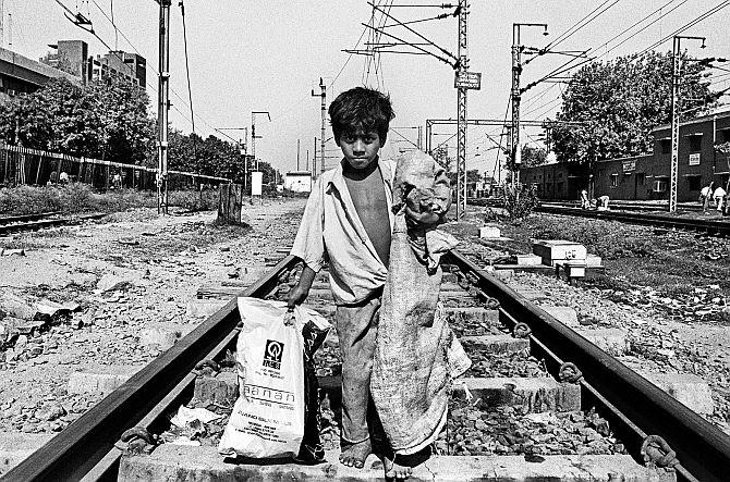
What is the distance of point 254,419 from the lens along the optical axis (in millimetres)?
2770

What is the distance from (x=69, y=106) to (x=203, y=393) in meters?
43.2

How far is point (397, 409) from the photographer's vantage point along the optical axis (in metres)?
2.75

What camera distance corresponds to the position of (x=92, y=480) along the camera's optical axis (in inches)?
105

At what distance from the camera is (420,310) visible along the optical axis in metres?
2.79

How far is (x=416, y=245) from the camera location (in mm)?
2801

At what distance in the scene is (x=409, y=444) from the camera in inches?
109

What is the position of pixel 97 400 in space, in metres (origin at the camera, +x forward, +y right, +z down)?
(3.86, -1.44, 0.86)

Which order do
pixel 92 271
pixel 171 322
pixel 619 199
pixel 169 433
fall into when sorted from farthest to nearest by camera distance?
1. pixel 619 199
2. pixel 92 271
3. pixel 171 322
4. pixel 169 433

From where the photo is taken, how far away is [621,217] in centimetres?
2634

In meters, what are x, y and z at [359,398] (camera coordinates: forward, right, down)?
(2.92, -0.02, 0.64)

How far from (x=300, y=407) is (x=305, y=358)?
0.20 m

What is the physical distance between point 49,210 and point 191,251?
46.4 ft

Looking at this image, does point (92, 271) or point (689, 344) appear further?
point (92, 271)

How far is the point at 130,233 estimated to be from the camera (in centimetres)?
1664

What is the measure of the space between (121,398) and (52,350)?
8.15ft

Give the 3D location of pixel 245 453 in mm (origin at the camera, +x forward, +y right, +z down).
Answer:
(2746, -457, 815)

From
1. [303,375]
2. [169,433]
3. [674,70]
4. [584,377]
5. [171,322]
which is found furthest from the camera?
[674,70]

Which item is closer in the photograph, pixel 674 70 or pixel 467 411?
pixel 467 411

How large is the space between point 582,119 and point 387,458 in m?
59.9

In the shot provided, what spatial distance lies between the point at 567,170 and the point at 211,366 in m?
72.3

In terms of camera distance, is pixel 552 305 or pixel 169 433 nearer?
pixel 169 433

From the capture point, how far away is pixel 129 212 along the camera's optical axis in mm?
25969
